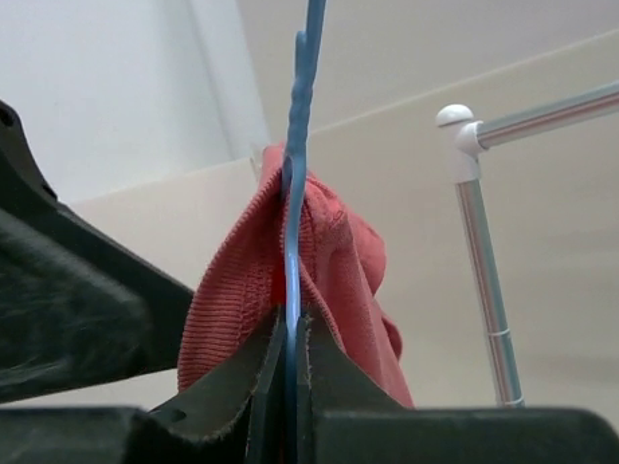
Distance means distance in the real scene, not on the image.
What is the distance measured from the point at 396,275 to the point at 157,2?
64.1cm

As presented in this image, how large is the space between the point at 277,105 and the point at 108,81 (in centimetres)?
28.8

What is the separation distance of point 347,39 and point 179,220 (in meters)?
0.393

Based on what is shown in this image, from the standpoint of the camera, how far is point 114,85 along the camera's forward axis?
0.884 m

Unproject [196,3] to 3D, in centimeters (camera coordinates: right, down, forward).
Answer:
(-20.8, -42.2, 98.9)

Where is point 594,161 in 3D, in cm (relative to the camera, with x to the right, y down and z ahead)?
(32.4, -8.0, 59.9)

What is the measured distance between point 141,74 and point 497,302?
73.1cm

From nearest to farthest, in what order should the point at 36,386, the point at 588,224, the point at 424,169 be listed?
the point at 36,386, the point at 588,224, the point at 424,169

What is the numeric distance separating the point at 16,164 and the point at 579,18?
61.2cm

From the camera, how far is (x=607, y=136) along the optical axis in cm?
58.4

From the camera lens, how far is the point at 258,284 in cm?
14.0

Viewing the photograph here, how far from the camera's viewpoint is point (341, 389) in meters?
0.086

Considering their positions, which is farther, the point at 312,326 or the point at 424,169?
the point at 424,169

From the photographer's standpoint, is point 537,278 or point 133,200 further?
point 133,200

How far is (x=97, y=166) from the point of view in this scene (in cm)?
84.4

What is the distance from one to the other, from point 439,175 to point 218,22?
1.763 ft

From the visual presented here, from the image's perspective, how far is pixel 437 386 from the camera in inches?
31.56

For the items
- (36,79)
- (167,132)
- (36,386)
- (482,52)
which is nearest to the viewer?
(36,386)

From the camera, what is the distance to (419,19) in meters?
0.721

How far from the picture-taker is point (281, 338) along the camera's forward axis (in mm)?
116

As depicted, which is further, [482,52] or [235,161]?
[235,161]

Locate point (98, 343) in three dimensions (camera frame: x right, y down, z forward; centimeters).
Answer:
(-3.6, 1.9, 8.9)

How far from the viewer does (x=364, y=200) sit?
0.832 metres
